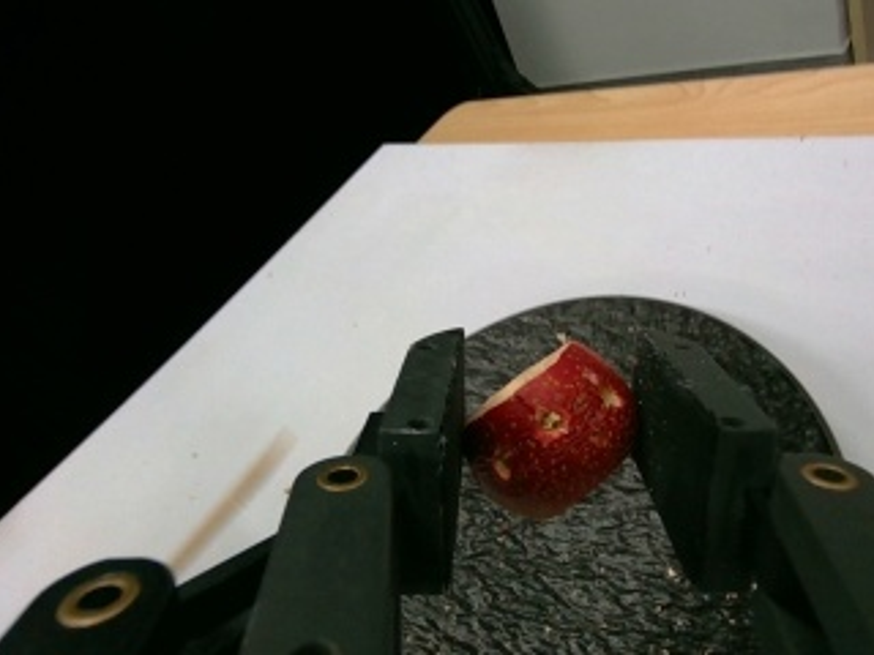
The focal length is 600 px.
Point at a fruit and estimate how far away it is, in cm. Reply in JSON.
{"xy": [547, 432], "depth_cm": 8.9}
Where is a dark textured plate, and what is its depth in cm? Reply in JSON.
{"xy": [572, 585], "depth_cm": 20.3}
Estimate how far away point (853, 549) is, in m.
0.055
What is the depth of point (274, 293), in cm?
50.0
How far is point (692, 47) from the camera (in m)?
1.473
